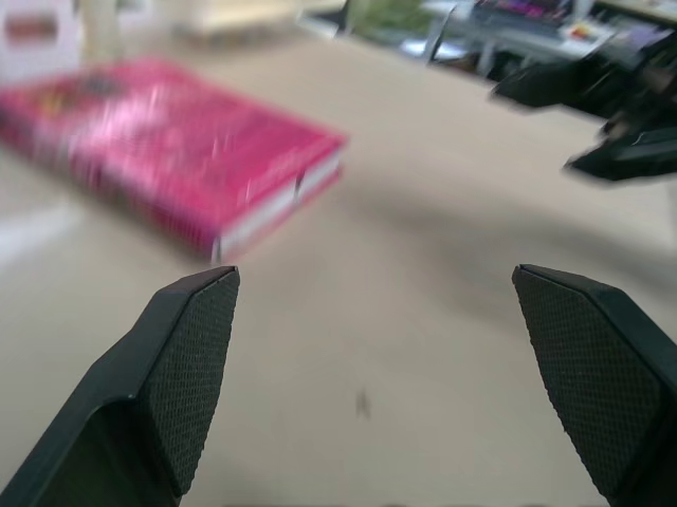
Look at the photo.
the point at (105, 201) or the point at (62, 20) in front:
The point at (105, 201).
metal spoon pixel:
Metal spoon not found.
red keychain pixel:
No red keychain visible.
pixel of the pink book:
(160, 148)
